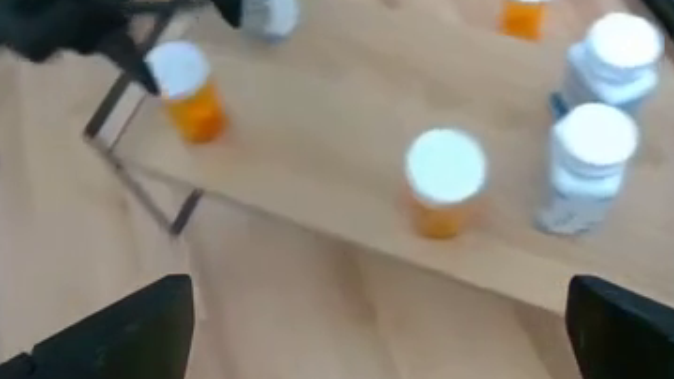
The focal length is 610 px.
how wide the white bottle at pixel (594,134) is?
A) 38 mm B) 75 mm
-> A) 38 mm
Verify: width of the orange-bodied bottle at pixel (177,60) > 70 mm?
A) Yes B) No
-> B) No
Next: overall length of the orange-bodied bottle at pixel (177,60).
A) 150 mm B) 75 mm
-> B) 75 mm
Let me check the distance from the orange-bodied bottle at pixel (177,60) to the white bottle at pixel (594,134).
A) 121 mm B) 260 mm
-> B) 260 mm
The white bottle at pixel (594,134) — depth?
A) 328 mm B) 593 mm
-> A) 328 mm
